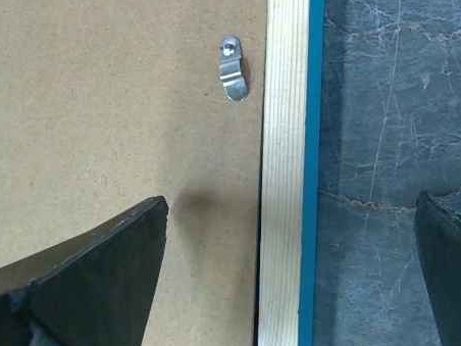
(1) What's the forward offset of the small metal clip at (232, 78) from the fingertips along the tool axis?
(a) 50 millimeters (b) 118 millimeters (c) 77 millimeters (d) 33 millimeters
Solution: d
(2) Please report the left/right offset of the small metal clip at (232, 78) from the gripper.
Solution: left by 20 millimeters
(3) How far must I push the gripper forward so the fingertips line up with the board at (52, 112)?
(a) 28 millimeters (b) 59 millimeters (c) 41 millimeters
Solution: c
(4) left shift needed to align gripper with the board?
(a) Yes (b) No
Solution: a
